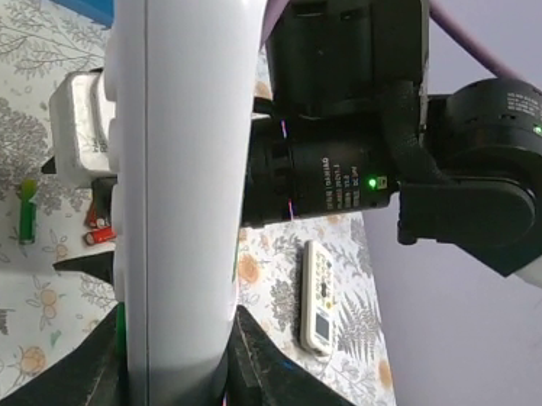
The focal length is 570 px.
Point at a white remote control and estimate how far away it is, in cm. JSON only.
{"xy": [319, 266], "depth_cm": 65.9}
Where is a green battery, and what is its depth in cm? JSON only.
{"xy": [29, 186], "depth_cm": 38.4}
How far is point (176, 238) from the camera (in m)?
0.082
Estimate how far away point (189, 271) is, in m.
0.087
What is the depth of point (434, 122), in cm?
27.7
